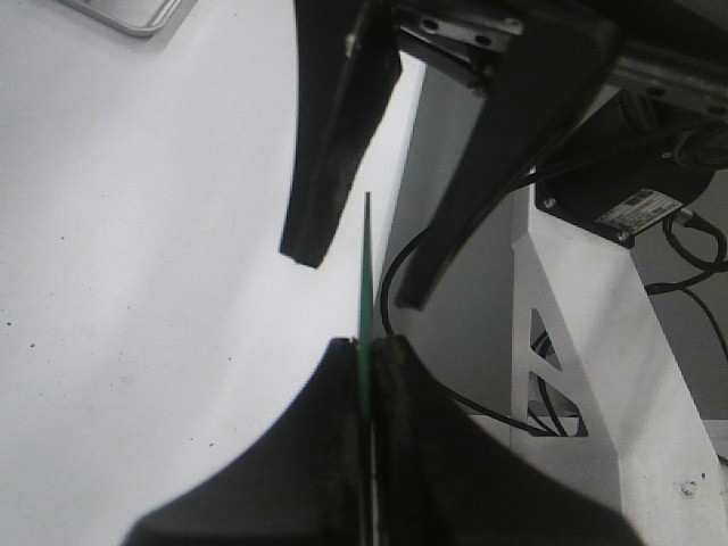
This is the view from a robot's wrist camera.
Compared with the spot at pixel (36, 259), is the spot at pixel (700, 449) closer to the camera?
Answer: No
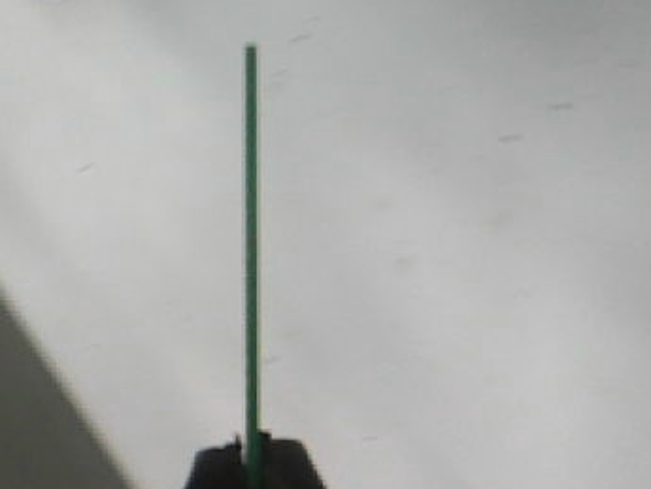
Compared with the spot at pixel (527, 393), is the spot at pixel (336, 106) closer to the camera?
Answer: No
